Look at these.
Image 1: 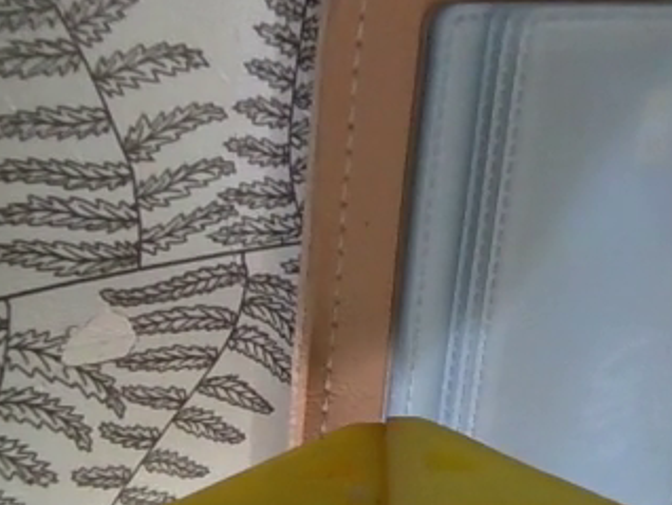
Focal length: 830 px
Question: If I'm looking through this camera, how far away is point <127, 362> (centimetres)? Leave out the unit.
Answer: 9.1

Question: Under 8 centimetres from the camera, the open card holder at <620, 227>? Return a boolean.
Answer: false

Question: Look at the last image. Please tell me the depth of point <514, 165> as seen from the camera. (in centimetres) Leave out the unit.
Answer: 9.6

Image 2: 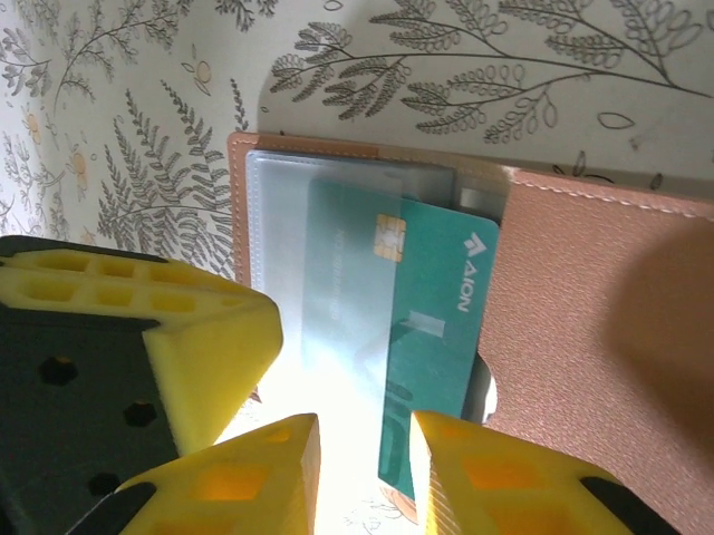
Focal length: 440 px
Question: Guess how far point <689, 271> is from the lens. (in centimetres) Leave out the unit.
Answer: 7.3

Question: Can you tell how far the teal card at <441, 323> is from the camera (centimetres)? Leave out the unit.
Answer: 10.6

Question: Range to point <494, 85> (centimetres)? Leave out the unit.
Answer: 9.8

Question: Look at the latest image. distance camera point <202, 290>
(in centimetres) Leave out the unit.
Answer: 10.9

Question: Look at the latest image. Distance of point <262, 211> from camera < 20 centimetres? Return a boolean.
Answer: true

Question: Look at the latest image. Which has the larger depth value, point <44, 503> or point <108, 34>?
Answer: point <108, 34>

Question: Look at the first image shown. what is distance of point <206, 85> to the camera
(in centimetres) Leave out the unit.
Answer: 8.4

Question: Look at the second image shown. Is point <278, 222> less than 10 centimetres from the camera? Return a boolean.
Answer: false

